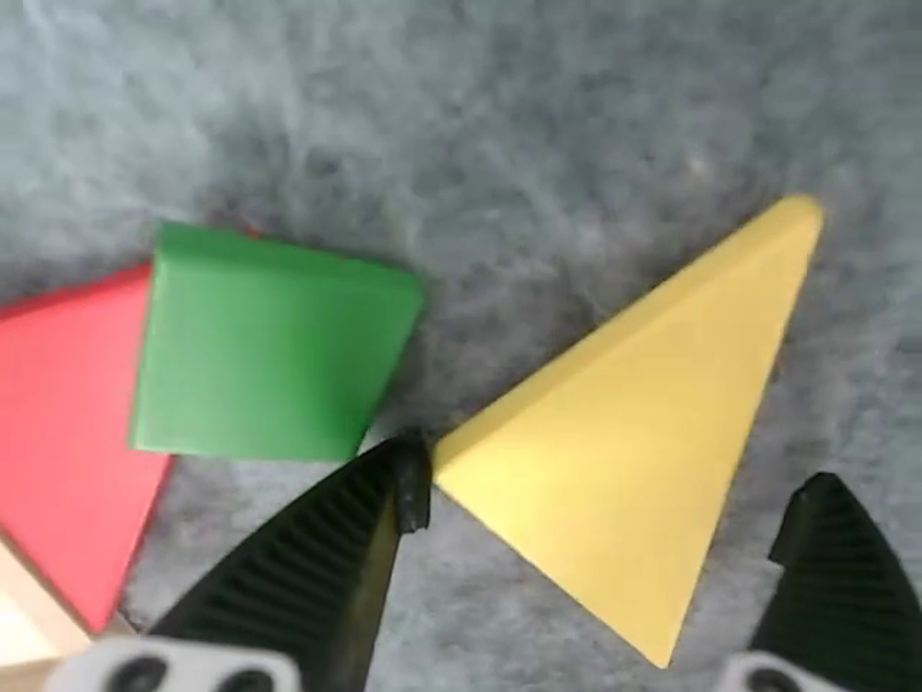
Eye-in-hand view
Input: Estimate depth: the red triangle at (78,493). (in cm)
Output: Depth: 11.9 centimetres.
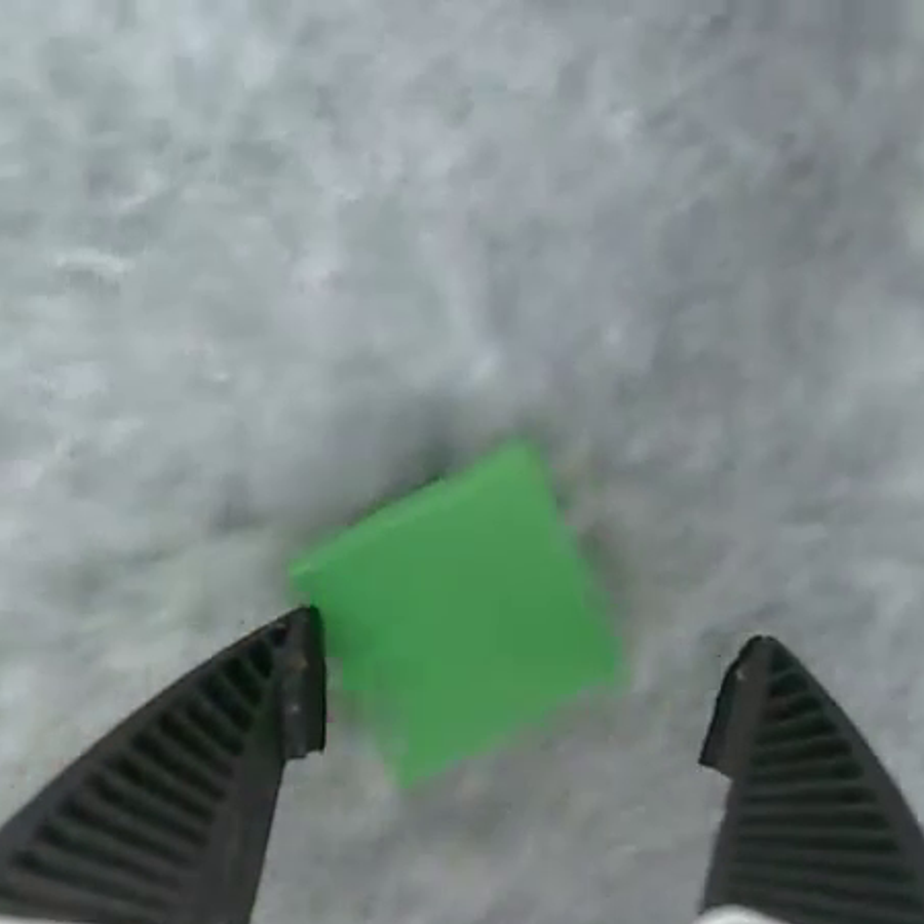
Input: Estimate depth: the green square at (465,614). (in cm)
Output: Depth: 13.1 centimetres.
